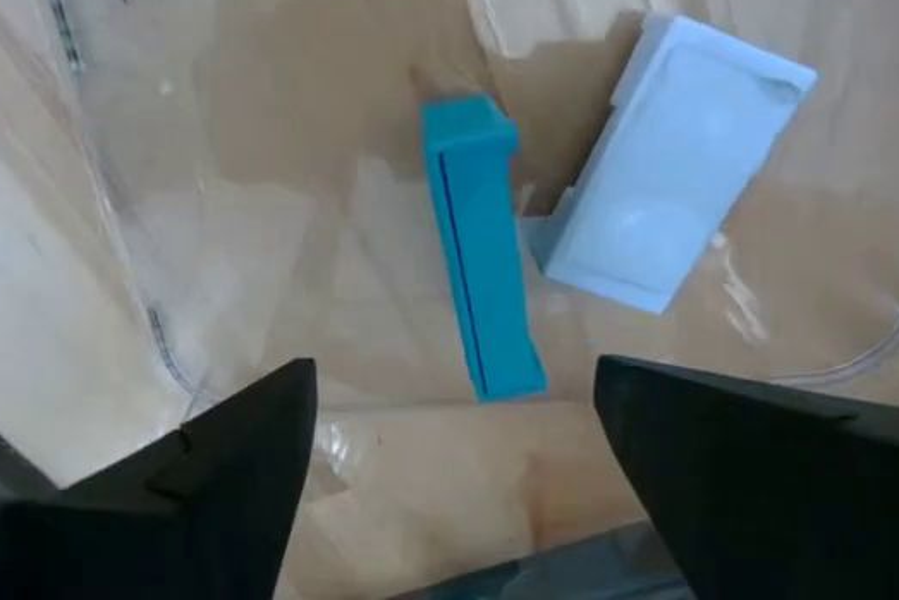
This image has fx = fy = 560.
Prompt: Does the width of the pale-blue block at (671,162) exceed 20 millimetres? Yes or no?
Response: yes

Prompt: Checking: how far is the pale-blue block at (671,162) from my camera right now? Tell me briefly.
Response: The camera is 123 millimetres from the pale-blue block at (671,162).

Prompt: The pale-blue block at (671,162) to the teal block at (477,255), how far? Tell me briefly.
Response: Roughly 51 millimetres in a straight line.

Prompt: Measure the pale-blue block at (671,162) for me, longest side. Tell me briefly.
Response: Around 62 millimetres long.

